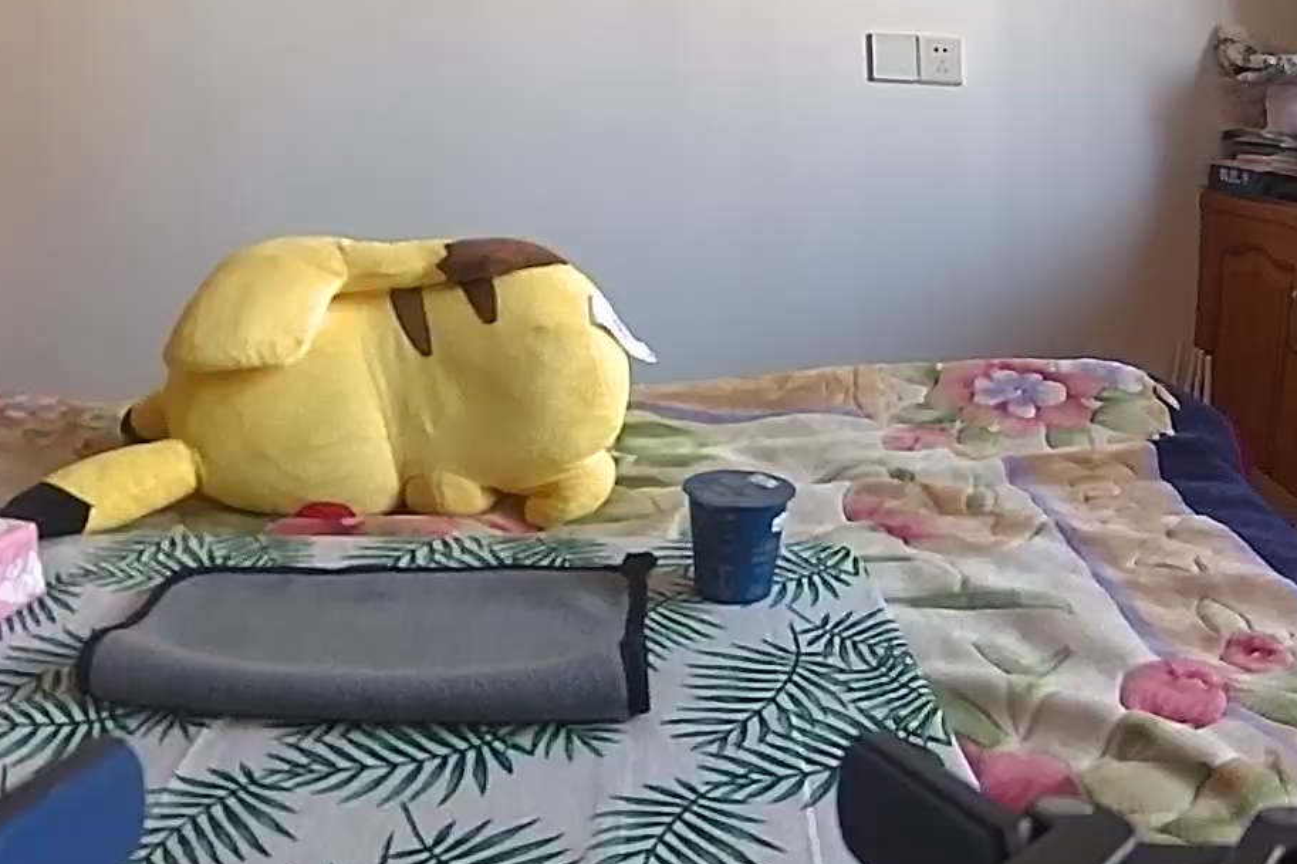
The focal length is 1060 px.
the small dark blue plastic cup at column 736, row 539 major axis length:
3.1 inches.
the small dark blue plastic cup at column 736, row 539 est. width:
2.1 inches.
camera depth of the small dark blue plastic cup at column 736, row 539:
23.0 inches.
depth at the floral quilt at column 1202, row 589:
23.7 inches.
